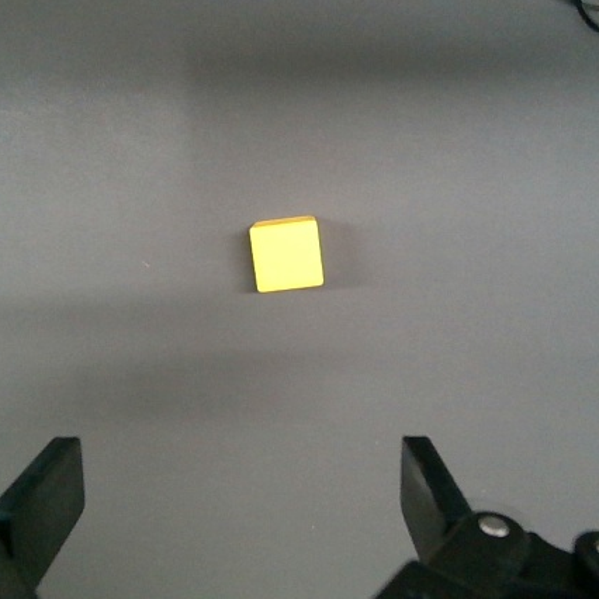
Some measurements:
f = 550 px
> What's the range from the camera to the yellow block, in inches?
16 inches
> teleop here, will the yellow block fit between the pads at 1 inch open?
no
